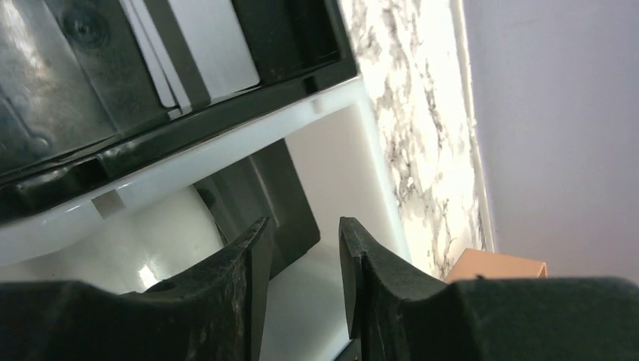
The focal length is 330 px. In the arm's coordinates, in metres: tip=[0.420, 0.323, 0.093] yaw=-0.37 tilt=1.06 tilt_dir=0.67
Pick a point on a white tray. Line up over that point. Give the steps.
White tray: pixel (343, 162)
Where the gripper would land: (237, 211)
Offset right in the picture ≈ 0.038 m
Offset up in the picture ≈ 0.030 m
Picture right, in the arm's axes = (cos(yaw), sin(yaw)) = (cos(-0.37), sin(-0.37)) = (0.932, -0.362)
Picture up, in the arm's axes = (-sin(yaw), cos(yaw)) = (0.362, 0.932)
Move = offset right × picture right + offset up × picture up = 0.038 × (0.932, -0.362) + 0.030 × (0.362, 0.932) = (0.046, 0.014) m
Target = tip + move = (0.420, 0.323) + (0.046, 0.014) = (0.466, 0.337) m
Length of the move = √(0.046² + 0.014²) = 0.048 m
Lined up before moving (within 0.02 m)? 0.048 ≥ 0.02, so no
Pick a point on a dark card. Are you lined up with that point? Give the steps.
Dark card: pixel (280, 196)
Where the gripper would land: (237, 211)
Offset right in the picture ≈ 0.030 m
Offset up in the picture ≈ 0.007 m
Picture right, in the arm's axes = (cos(yaw), sin(yaw)) = (cos(-0.37), sin(-0.37)) = (0.932, -0.362)
Picture up, in the arm's axes = (-sin(yaw), cos(yaw)) = (0.362, 0.932)
Move = offset right × picture right + offset up × picture up = 0.030 × (0.932, -0.362) + 0.007 × (0.362, 0.932) = (0.030, -0.004) m
Target = tip + move = (0.420, 0.323) + (0.030, -0.004) = (0.450, 0.319) m
Length of the move = √(0.030² + (-0.004)²) = 0.030 m
Lined up (within 0.02 m)? 0.030 ≥ 0.02, so no
